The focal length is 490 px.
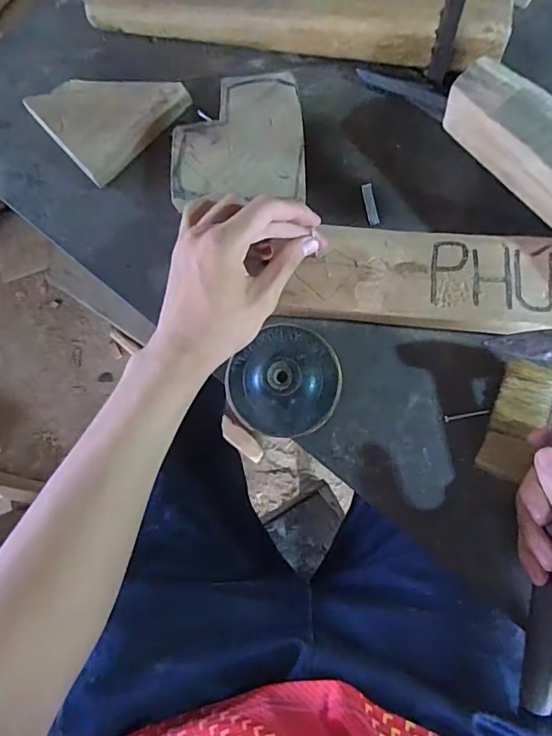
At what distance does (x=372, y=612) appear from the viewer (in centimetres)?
42.0

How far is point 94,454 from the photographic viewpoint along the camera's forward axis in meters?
0.312

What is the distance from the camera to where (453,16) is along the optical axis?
36.5cm

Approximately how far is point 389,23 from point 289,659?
1.696 feet

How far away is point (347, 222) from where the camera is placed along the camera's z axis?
417mm

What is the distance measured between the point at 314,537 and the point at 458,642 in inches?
11.64

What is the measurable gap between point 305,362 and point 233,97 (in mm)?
233

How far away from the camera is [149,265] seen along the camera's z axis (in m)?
0.432

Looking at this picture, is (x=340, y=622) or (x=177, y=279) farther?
(x=340, y=622)

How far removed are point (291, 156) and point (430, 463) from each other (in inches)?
10.74

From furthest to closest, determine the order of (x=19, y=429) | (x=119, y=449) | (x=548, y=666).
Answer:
1. (x=19, y=429)
2. (x=548, y=666)
3. (x=119, y=449)

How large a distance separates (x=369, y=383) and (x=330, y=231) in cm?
12.4

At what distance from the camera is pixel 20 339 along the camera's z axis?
1163mm

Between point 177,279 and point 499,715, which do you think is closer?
point 177,279

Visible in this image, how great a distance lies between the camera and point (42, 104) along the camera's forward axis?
0.426 m

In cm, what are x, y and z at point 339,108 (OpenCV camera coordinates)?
(5.5, -22.6, 43.1)

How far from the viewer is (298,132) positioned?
411 mm

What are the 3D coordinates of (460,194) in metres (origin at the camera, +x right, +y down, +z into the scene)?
(0.153, -0.143, 0.411)

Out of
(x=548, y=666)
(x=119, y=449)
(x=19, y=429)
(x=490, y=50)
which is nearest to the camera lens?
(x=119, y=449)

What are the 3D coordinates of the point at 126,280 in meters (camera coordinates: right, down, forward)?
(-0.131, -0.076, 0.429)

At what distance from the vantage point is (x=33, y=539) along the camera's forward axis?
0.976 feet

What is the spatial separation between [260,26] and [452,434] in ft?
1.242

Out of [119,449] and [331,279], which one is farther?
[331,279]
